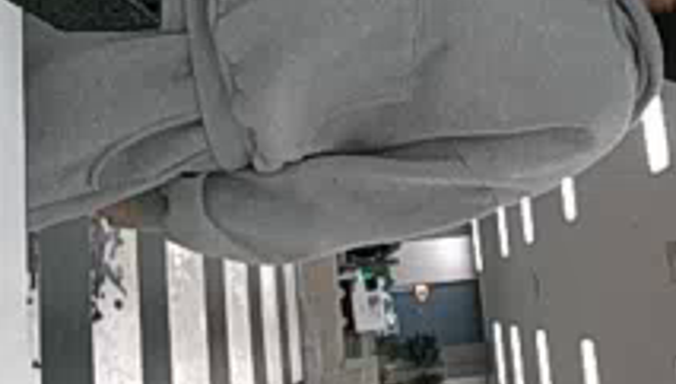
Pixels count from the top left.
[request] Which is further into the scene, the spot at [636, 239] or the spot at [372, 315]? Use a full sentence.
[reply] Of the spot at [636, 239] and the spot at [372, 315], the more distant from the viewpoint is the spot at [372, 315].
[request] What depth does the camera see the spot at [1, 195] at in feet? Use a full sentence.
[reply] The range from the camera to the spot at [1, 195] is 2.0 feet.
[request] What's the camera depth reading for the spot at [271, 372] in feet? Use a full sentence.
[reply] From the lens, the spot at [271, 372] is about 16.5 feet away.
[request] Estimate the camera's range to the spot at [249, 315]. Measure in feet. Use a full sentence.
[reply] The spot at [249, 315] is at a depth of 15.0 feet.
